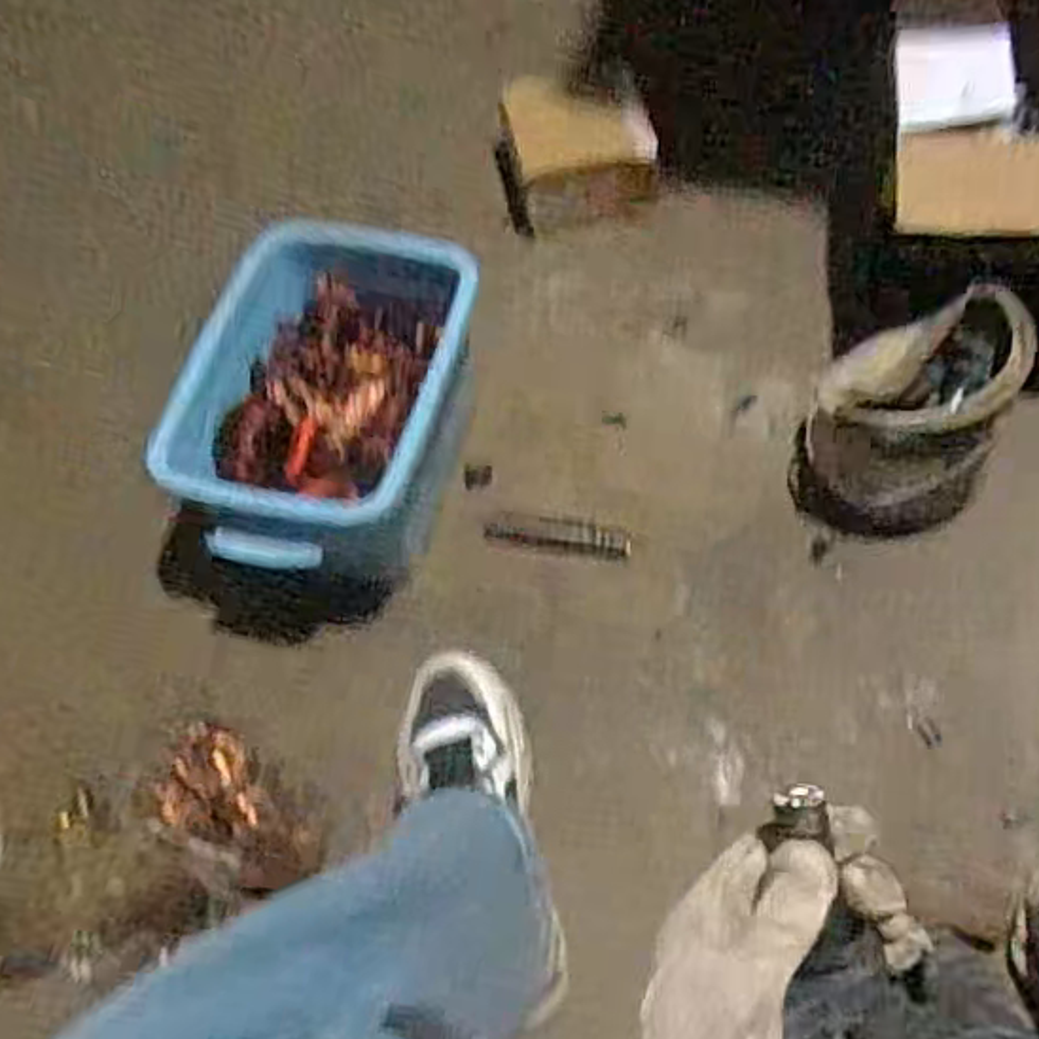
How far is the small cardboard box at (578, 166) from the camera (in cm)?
107.0
